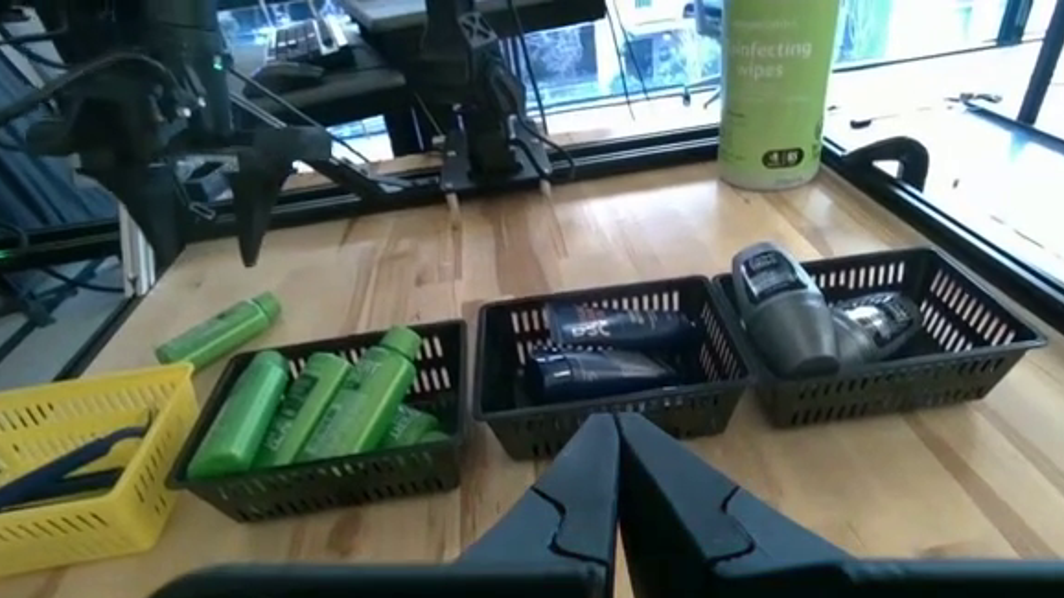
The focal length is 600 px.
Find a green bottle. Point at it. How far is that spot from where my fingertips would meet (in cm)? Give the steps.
Where the fingertips would meet: at (624, 433), depth ~ 10.9 cm
Green bottle: at (225, 457), depth ~ 29.9 cm
Forward = object depth - fingertip depth = 29.9 - 10.9 = 19.0 cm
Right of the fingertips ~ -18.2 cm
Down from the fingertips ~ 4.5 cm
Distance = sqrt(forward**2 + right**2 + down**2) = sqrt(19.0**2 + (-18.2)**2 + 4.5**2) = 26.7 cm
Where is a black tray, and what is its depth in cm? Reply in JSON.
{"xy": [269, 494], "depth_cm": 31.3}
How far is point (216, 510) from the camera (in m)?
0.348
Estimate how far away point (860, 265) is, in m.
0.400
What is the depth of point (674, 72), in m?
3.273
